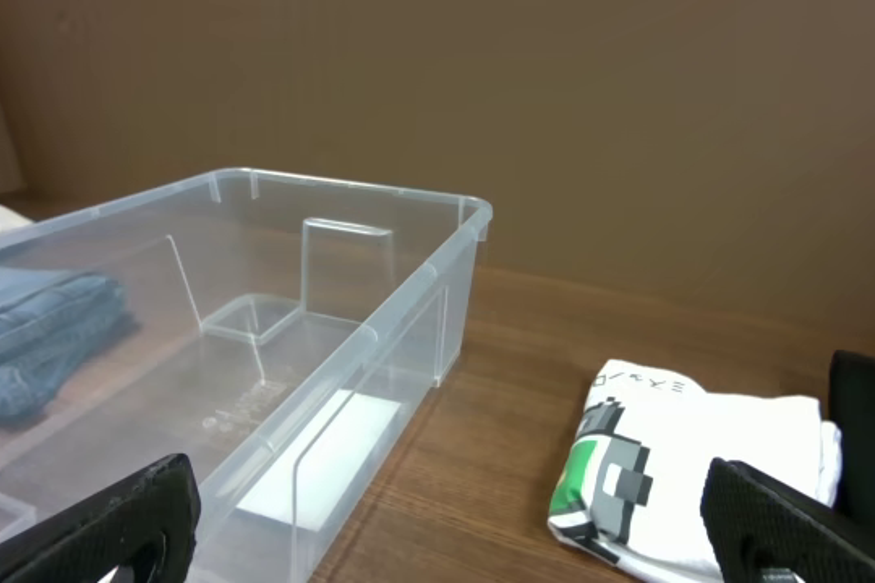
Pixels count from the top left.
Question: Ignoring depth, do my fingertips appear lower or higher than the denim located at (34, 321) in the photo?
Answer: In the photo, the fingertips appear lower than the denim located at (34, 321).

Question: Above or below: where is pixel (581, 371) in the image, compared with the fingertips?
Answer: Pixel (581, 371) appears above the fingertips in the image.

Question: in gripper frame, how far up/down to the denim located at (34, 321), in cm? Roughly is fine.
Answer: For the arm to point straight at the denim located at (34, 321), its up/down shift in the end effector's frame is 10 cm down.

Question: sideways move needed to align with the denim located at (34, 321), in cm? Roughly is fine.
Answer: Roughly 29 cm left for the denim located at (34, 321).

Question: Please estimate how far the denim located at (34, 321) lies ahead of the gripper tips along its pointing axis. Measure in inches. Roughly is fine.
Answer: 9 in from the fingertips.

